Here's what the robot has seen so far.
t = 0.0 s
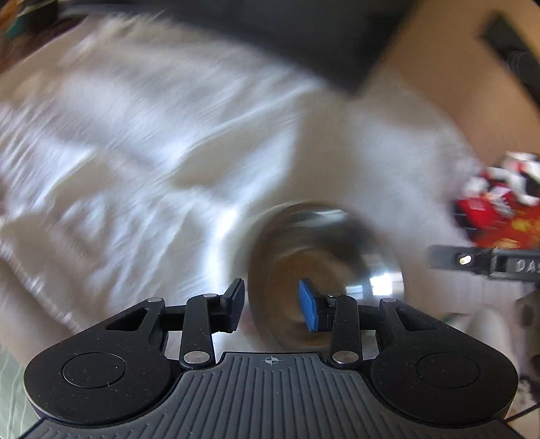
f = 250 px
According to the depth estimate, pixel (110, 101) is 281 millimeters from the camera.
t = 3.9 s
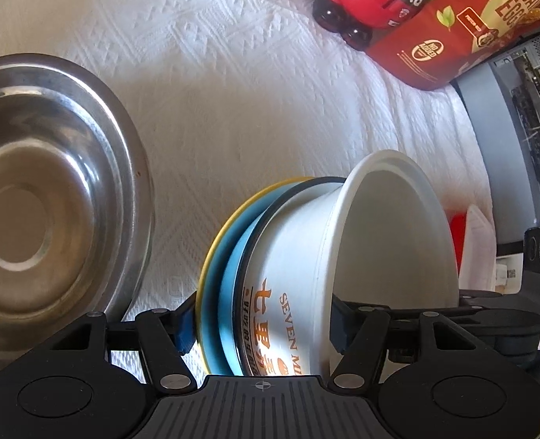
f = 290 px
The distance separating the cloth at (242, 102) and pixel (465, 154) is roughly 390 millimeters.
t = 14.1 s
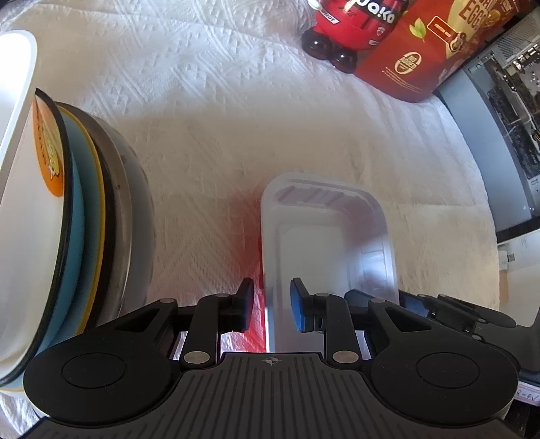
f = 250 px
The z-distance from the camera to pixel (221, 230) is 187 millimeters.
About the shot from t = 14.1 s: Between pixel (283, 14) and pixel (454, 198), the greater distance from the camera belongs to pixel (454, 198).
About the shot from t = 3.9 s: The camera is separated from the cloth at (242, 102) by 235 millimeters.
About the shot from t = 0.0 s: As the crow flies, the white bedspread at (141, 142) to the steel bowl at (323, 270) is 266 millimeters.
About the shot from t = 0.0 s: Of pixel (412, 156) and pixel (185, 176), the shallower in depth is pixel (185, 176).
